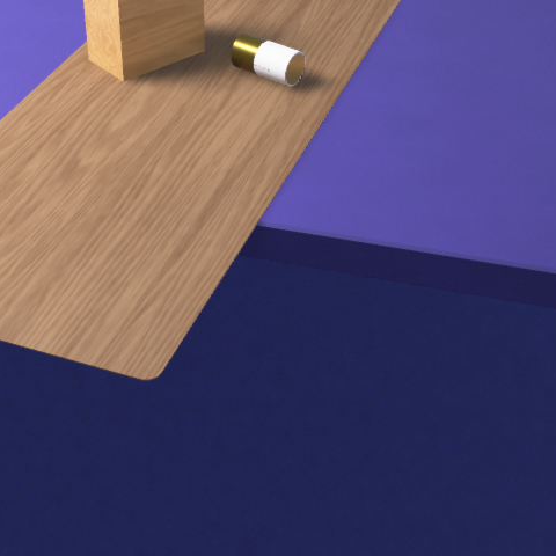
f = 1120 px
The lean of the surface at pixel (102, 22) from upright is 0°.
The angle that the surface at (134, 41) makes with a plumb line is 0°.
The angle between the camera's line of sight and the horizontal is 38°.
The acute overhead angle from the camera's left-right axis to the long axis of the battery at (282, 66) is 36°.
